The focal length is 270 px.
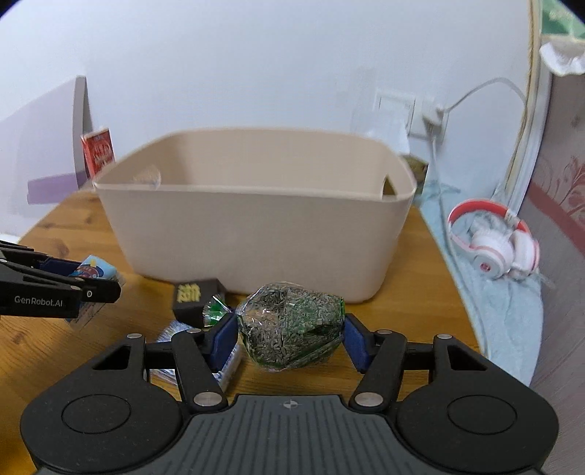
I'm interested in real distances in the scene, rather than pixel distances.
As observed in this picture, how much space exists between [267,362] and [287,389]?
0.281 feet

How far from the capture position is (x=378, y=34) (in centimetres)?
39.4

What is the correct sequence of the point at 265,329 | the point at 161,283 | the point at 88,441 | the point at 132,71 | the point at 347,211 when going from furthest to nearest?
the point at 132,71, the point at 161,283, the point at 347,211, the point at 265,329, the point at 88,441

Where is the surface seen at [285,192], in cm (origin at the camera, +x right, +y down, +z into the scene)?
(-0.3, -4.3, 17.4)

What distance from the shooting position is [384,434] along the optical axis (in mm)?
45

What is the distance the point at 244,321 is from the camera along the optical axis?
12.7 centimetres

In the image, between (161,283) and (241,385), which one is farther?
(161,283)

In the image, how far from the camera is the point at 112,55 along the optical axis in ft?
1.492

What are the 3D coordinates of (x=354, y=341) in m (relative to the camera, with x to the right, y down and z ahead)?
(0.026, 0.035, 0.109)

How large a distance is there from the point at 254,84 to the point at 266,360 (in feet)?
1.881

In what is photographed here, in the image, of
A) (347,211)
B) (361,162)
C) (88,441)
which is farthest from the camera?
(361,162)

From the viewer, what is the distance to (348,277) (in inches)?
8.80

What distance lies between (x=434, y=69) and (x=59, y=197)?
1089 mm

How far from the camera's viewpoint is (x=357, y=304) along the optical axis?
0.848 ft

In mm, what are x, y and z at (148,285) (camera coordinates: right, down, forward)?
(-154, 29, 268)

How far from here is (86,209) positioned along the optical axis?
0.410m

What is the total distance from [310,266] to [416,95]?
0.494 m

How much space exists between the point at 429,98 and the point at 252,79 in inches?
14.71

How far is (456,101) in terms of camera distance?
0.446 metres

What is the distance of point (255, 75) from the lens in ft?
1.603

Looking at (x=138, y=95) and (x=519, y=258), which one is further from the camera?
(x=138, y=95)

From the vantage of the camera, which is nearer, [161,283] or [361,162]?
[161,283]

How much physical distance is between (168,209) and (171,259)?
0.057 m
